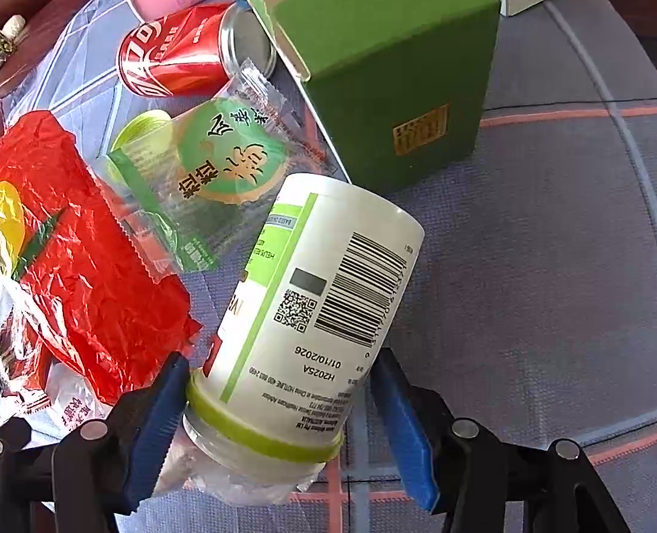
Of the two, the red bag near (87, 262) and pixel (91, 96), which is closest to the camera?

The red bag near (87, 262)

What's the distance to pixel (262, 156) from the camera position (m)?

0.152 meters

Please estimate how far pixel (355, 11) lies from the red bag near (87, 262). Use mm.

141 millimeters

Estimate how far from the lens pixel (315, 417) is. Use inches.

3.8 inches

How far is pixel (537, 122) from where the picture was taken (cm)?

15.8 centimeters

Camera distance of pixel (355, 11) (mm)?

76 millimeters

